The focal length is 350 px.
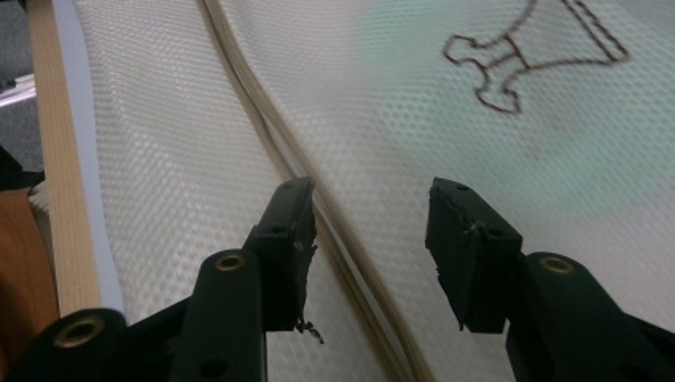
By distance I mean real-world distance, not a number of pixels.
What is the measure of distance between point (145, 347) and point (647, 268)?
167 millimetres

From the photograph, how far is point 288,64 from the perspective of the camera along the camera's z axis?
0.585ft

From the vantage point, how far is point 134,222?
5.78 inches

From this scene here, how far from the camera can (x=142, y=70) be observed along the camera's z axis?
0.599 ft

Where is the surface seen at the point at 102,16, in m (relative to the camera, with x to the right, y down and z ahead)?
(-0.137, -0.103, 0.201)

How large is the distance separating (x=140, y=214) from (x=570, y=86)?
20.1cm

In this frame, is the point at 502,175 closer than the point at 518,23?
Yes

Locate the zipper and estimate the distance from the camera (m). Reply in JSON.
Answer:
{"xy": [263, 102], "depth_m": 0.167}

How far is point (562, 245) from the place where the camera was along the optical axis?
0.439 ft

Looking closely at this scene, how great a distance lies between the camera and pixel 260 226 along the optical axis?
0.258 ft

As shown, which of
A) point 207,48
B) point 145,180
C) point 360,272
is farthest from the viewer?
point 207,48

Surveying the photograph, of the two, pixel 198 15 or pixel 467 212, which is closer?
pixel 467 212

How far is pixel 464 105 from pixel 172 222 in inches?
5.45

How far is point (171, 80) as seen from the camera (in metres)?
0.179

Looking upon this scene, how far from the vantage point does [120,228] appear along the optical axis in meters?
0.147

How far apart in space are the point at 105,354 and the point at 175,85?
156 mm

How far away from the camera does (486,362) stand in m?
0.098

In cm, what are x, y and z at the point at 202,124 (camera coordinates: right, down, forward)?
(-6.4, -3.2, 16.7)
